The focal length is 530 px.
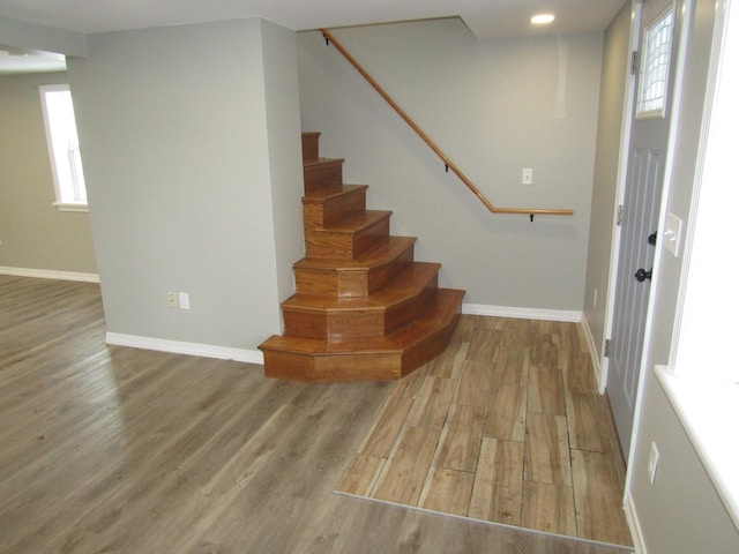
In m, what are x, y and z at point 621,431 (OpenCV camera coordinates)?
(1.14, 0.70, 2.40)

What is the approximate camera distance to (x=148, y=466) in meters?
2.37

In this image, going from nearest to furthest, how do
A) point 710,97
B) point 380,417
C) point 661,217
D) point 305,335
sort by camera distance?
1. point 710,97
2. point 661,217
3. point 380,417
4. point 305,335

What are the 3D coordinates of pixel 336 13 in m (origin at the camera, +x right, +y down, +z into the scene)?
(-0.17, -1.40, 2.80)

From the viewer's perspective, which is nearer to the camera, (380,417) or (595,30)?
(380,417)

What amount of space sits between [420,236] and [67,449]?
273 cm

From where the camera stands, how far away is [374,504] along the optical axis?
6.92 ft

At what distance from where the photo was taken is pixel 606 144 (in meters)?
3.17

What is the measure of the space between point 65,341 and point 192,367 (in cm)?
120

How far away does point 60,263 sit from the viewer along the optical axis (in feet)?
17.9

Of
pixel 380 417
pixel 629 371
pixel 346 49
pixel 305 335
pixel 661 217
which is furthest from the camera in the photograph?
pixel 346 49

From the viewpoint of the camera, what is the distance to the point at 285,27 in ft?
10.3

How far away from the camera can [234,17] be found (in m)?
2.89

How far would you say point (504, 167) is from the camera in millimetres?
3877

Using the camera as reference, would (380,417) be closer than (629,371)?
No

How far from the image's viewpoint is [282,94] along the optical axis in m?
3.17

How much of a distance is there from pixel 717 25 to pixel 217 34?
2498mm

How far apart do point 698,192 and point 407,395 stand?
1902mm

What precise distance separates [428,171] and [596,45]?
138cm

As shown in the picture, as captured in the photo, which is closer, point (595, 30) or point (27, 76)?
point (595, 30)

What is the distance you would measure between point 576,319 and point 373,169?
6.31 ft

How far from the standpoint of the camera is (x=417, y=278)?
3.78 meters

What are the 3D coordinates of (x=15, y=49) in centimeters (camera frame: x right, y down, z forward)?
(-195, -125, 291)
